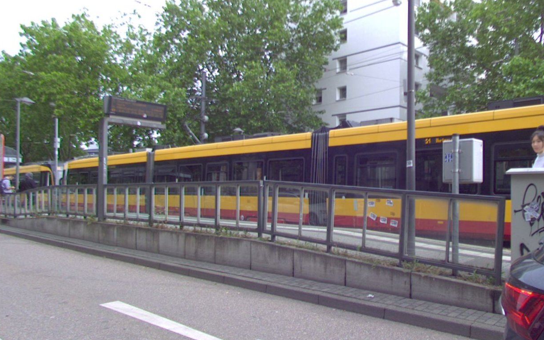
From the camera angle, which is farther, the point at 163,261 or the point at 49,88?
the point at 49,88

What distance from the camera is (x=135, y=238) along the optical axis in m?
10.2

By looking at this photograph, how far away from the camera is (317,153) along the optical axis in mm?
14404

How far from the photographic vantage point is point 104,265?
358 inches

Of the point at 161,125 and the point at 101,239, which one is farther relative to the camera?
the point at 161,125

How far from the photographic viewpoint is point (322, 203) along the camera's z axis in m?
13.9

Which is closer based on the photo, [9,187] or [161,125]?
[161,125]

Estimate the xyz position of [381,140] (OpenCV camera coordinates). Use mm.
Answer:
(3145, -823, 12466)

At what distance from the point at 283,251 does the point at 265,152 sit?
9.66 metres

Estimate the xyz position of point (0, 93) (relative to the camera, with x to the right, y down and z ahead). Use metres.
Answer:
(-32.85, -8.98, 58.95)

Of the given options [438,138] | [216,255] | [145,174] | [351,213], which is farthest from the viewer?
[145,174]

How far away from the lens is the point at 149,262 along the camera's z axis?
8.85 metres

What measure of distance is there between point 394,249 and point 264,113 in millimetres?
30477

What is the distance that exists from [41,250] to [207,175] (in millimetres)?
7852

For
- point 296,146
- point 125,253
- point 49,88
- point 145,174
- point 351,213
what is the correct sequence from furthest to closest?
point 49,88 → point 145,174 → point 296,146 → point 351,213 → point 125,253

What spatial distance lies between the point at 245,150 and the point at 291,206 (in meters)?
3.30

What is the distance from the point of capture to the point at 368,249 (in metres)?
5.69

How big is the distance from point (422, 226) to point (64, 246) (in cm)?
922

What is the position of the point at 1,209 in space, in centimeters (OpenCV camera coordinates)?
(-1070, 156, 1906)

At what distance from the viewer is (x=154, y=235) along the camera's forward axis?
9621mm

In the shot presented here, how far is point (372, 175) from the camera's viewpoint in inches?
600

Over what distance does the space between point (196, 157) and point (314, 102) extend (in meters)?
29.0

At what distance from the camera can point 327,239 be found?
7.36 meters
